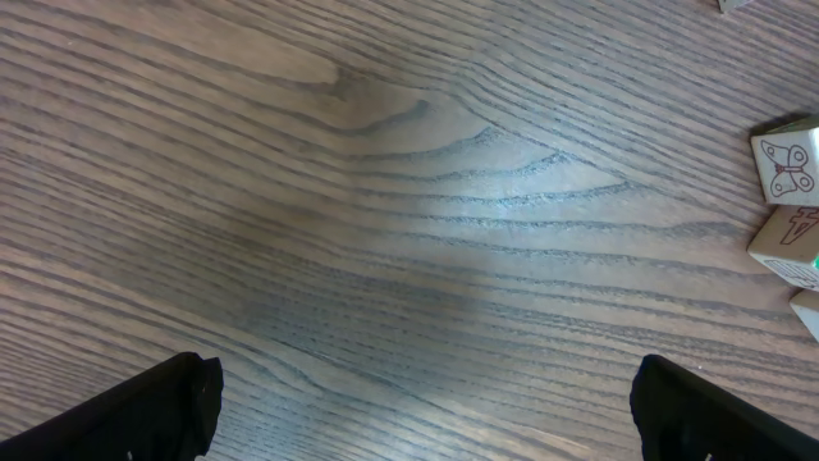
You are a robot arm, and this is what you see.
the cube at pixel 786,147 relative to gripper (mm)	right: 149, up: 31, forward: 90
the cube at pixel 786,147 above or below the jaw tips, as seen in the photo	above
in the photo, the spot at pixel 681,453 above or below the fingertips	below
